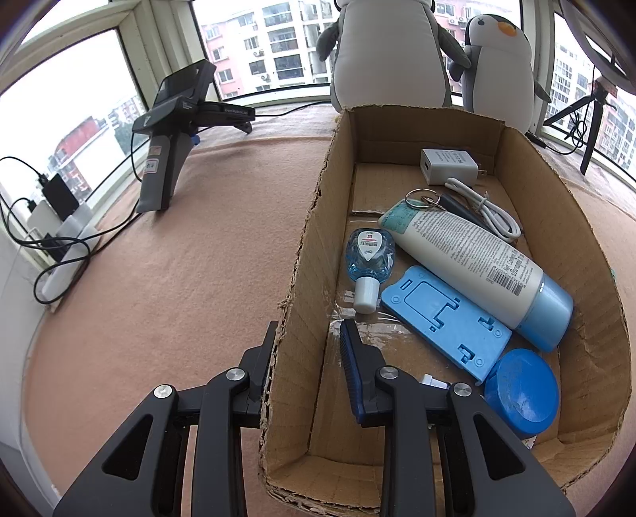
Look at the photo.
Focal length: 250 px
1. Estimate depth: point column 446, row 407.
Roughly 6.2 centimeters from the viewpoint.
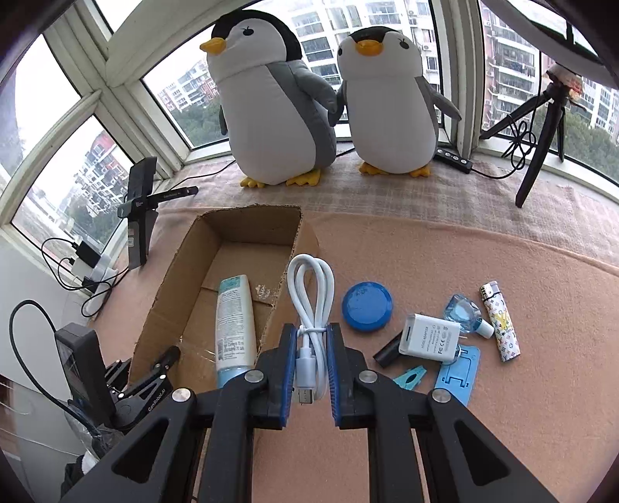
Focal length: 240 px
2. Estimate depth: point column 246, row 75.
Roughly 22.8 centimeters from the viewpoint.
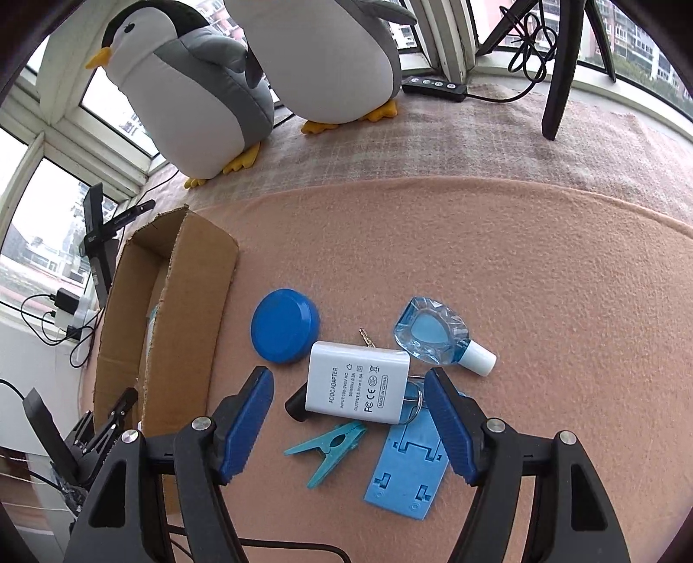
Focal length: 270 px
3. Estimate depth: point column 497, row 121.
Roughly 16.6 centimeters from the viewpoint.
